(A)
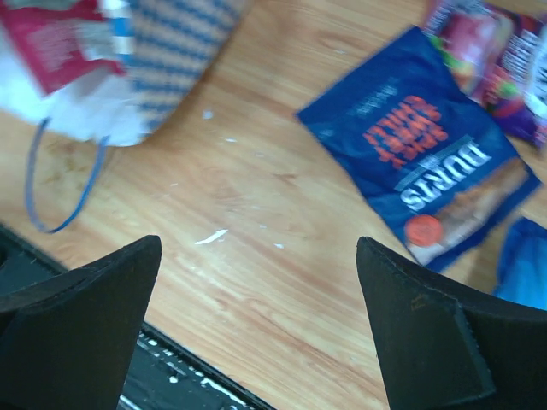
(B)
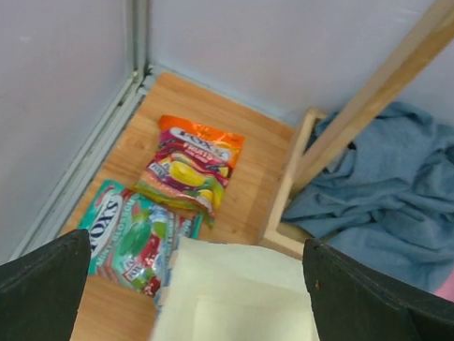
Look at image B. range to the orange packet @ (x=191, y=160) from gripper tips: 14.8 inches
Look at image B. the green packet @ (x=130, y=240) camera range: 18.1 inches
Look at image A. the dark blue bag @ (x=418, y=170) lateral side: right
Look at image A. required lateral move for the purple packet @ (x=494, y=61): right
